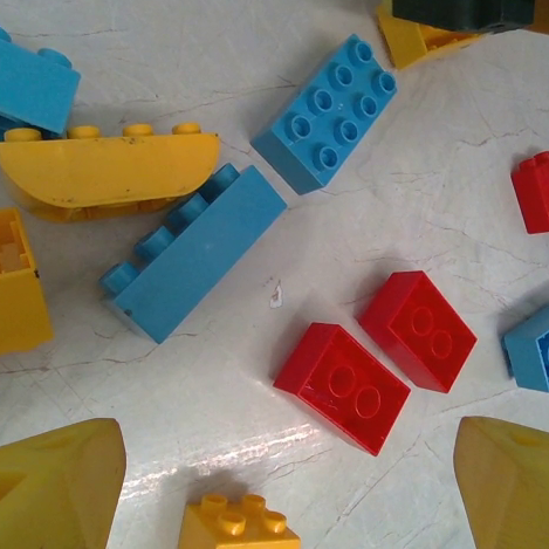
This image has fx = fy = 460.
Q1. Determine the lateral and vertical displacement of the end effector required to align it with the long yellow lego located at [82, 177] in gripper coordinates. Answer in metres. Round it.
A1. left: 0.06 m / up: 0.04 m

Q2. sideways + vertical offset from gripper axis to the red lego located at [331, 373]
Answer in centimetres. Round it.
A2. right: 2 cm / down: 4 cm

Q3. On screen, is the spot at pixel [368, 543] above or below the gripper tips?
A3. below

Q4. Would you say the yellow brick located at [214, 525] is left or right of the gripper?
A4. left

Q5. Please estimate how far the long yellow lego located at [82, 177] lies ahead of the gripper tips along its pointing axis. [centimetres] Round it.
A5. around 6 cm

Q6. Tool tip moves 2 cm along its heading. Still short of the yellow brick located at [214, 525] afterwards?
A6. yep

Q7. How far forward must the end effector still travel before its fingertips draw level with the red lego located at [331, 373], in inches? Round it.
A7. around 3 in

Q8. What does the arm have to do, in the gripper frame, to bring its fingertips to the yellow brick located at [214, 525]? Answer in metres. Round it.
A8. left: 0.02 m / down: 0.07 m / forward: 0.03 m

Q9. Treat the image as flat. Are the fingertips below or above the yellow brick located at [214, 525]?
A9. above

